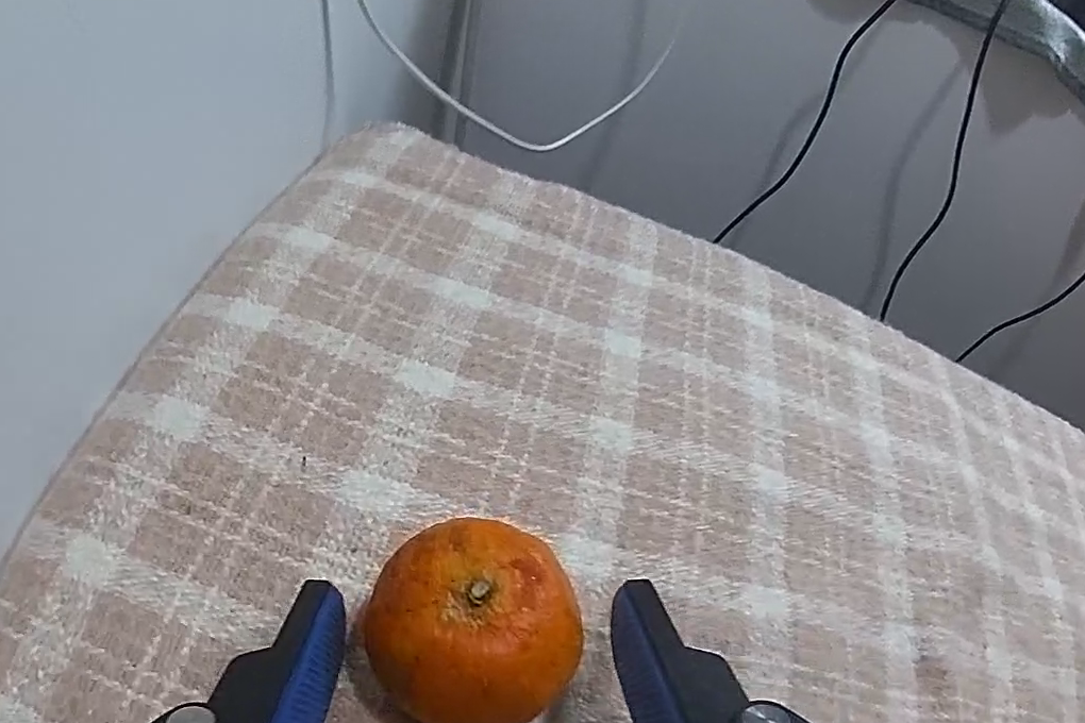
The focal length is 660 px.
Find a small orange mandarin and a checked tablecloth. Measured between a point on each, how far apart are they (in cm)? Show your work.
Small orange mandarin: pixel (476, 640), depth ≈ 9.9 cm
Checked tablecloth: pixel (599, 382), depth ≈ 18.2 cm
Offset in the image plane ≈ 5.7 cm
Depth offset = 18.2 - 9.9 = 8.3 cm
Total distance = √(offset in the image plane² + depth offset²) = √(5.7² + 8.3²) = 10.1 cm
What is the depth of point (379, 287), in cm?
18.6
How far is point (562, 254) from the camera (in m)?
0.217
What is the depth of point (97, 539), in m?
0.120
